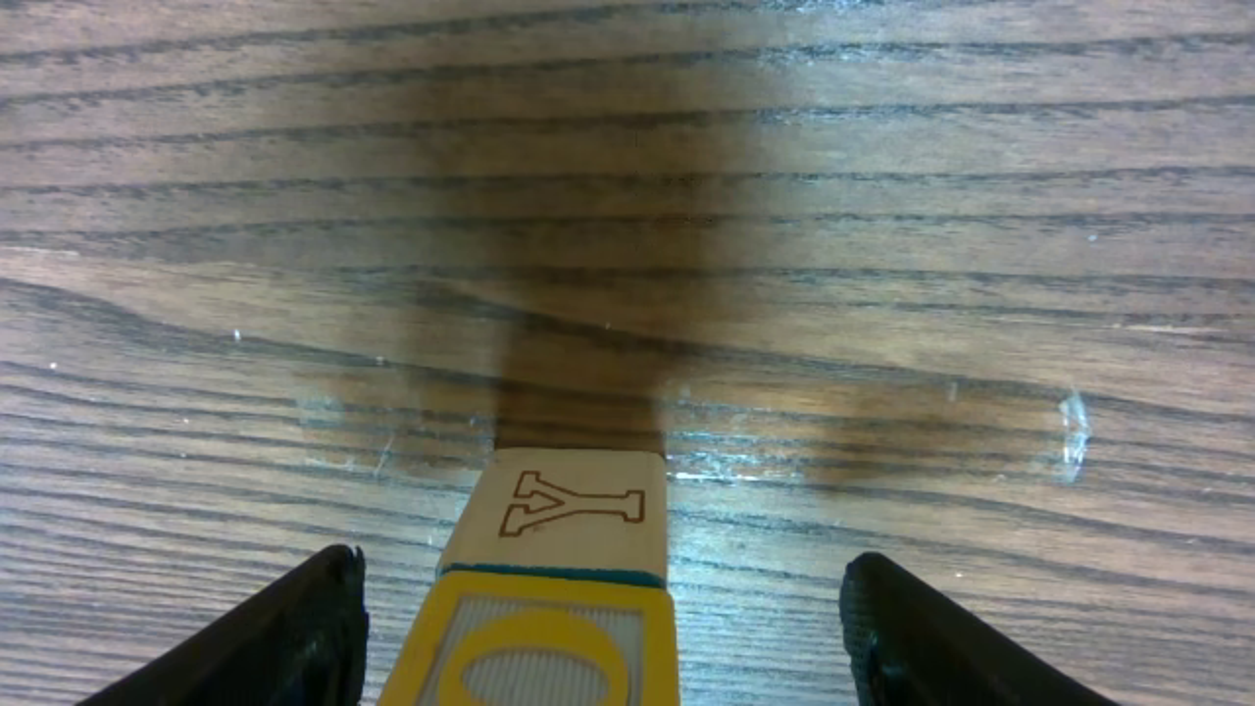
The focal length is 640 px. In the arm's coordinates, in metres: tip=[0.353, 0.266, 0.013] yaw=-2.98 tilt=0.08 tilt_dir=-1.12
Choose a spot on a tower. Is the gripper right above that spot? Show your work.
Tower: at (557, 589)
Going straight down, the gripper lands at: (624, 511)
Error right in the picture ~ -0.007 m
Error up in the picture ~ 0.010 m (as if seen from straight overhead; perspective puts the point's pixel below the landing spot)
Picture right, in the arm's axes = (cos(yaw), sin(yaw)) = (cos(-2.98), sin(-2.98)) = (-0.987, -0.161)
Picture up, in the arm's axes = (-sin(yaw), cos(yaw)) = (0.161, -0.987)
Move = error right * picture right + error up * picture up = -0.007 * (-0.987, -0.161) + 0.010 * (0.161, -0.987) = (0.009, -0.009) m
New position = tip + move = (0.353, 0.266) + (0.009, -0.009) = (0.362, 0.257) m
Distance to move = sqrt(0.009**2 + (-0.009)**2) = 0.013 m
Lined up (within 0.02 m)? 0.013 < 0.02, so yes
